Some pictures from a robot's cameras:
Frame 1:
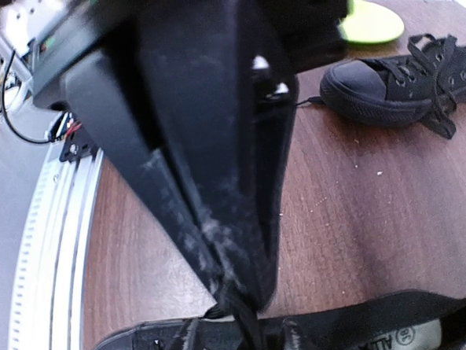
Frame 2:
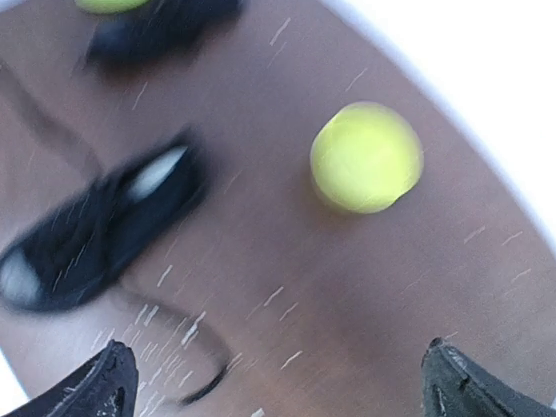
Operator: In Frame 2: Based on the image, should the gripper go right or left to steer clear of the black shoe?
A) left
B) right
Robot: B) right
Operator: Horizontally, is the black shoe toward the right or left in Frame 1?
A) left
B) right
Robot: B) right
